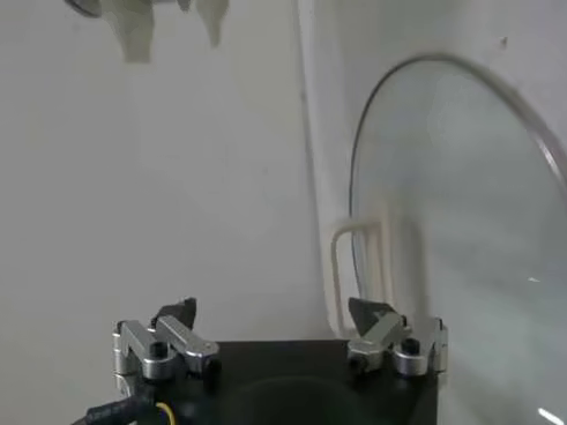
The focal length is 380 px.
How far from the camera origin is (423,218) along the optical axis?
0.892 ft

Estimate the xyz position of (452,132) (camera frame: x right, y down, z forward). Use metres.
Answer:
(0.096, -0.046, 0.227)

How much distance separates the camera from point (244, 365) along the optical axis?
6.23 inches

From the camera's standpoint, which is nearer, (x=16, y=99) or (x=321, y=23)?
(x=321, y=23)

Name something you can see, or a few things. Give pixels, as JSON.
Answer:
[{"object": "lid handle", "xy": [336, 268]}]

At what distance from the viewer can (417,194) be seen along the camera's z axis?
0.277 metres

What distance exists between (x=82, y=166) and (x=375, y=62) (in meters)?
0.445

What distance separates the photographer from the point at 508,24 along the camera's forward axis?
0.177 meters

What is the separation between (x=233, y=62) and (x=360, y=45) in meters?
0.268

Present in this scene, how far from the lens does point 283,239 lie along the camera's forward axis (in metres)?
0.615

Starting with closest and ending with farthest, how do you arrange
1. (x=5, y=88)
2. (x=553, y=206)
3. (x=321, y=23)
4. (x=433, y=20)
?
(x=553, y=206) < (x=433, y=20) < (x=321, y=23) < (x=5, y=88)

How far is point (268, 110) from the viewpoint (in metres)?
0.578

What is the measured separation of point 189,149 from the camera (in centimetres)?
56.9

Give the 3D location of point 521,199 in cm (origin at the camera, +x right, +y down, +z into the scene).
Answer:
(10.8, -0.6, 18.3)

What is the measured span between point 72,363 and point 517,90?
2.257ft

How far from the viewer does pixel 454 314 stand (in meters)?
0.249

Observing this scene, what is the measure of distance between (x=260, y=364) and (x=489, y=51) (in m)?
0.180

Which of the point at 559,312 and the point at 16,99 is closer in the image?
the point at 559,312
